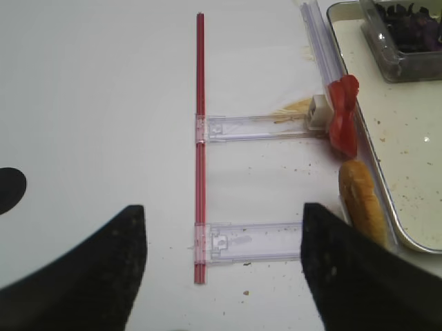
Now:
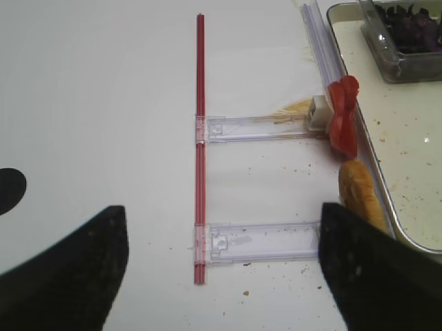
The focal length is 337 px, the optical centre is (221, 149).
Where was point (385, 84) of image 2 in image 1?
[385, 83]
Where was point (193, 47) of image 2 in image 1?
[193, 47]
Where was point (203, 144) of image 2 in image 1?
[203, 143]
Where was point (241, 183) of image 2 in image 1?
[241, 183]
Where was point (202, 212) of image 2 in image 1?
[202, 211]
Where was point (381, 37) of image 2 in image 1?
[381, 36]
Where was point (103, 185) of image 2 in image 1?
[103, 184]
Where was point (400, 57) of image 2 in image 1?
[400, 56]
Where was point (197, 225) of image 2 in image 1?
[197, 224]
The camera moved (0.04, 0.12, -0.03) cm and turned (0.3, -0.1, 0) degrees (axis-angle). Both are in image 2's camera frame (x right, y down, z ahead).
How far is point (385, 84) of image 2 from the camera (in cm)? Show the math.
Match in image 1: (385, 83)
Lens distortion: small
Corrected for the turn = (385, 83) rotated by (-0.3, 0.1, 0) degrees = (386, 85)
Disparity in x = 386 - 385 = 1 px, too small to triangulate
Estimated depth: about 43.4 cm
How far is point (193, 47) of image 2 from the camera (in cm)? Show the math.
Match in image 1: (193, 47)
Lens distortion: small
Corrected for the turn = (193, 47) rotated by (-0.3, 0.1, 0) degrees = (194, 49)
Disparity in y = 49 - 47 = 2 px, too small to triangulate
Estimated depth: about 48.8 cm
